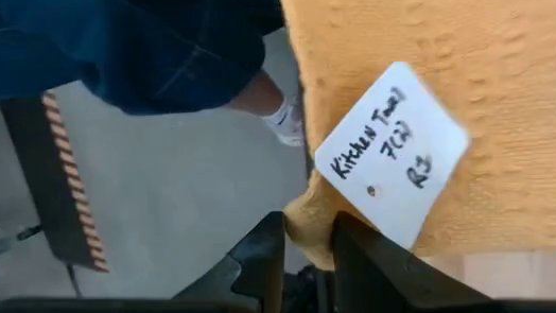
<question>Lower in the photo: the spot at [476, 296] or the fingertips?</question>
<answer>The spot at [476, 296] is lower in the photo.</answer>
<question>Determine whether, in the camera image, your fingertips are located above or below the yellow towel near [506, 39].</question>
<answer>The fingertips appear below the yellow towel near [506, 39] in the camera image.</answer>
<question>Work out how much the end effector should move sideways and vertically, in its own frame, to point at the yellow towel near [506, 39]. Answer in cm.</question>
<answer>To line the gripper up with the yellow towel near [506, 39] in its own frame, it should move 7.7 cm right and 5.6 cm up.</answer>
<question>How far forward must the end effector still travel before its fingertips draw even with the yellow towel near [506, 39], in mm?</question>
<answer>45 mm forward.</answer>
